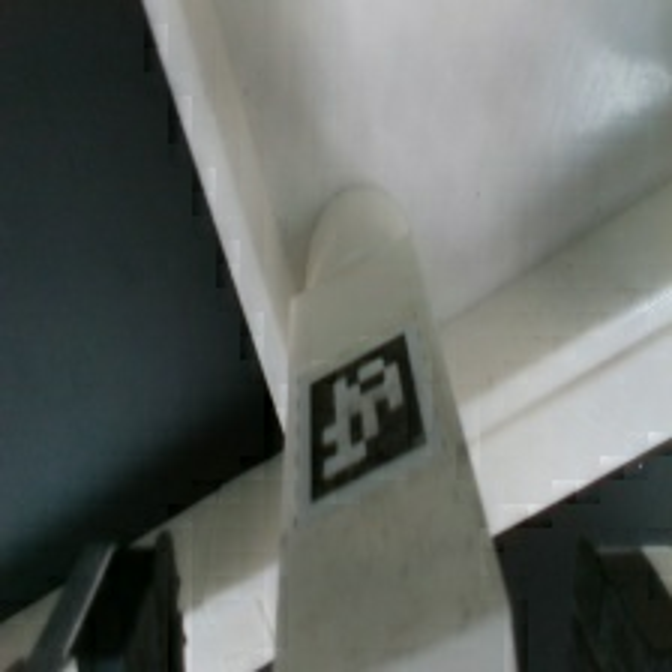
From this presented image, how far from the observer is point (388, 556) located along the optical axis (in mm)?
72

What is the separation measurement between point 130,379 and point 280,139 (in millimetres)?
69

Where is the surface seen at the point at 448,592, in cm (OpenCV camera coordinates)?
(1.5, 2.1, 6.6)

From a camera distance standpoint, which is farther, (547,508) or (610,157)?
(547,508)

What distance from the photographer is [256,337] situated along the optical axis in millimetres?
118

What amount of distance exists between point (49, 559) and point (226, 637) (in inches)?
2.99

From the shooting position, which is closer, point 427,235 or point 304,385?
point 304,385

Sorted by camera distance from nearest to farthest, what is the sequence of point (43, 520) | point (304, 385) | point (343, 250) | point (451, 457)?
1. point (451, 457)
2. point (304, 385)
3. point (343, 250)
4. point (43, 520)

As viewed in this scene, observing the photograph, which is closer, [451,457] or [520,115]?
[451,457]

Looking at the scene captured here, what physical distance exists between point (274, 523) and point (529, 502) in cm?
7.6

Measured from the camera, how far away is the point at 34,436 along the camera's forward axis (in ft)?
0.523

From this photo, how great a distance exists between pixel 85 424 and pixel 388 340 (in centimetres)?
11.3

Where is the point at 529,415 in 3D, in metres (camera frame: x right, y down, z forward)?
(0.052, 0.013, 0.130)

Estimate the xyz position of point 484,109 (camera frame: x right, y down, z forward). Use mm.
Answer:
(40, -34, 131)

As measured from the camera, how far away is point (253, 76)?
12.5 cm

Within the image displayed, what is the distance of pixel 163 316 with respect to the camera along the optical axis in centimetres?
14.9

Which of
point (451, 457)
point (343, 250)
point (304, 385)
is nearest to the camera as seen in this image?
point (451, 457)

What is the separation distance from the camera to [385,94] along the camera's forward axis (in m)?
0.128

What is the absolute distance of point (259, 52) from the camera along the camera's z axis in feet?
0.405

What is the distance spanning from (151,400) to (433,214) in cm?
9.7

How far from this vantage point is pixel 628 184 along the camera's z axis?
0.140 m

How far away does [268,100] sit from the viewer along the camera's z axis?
12.7 centimetres

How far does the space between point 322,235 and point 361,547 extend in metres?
0.070
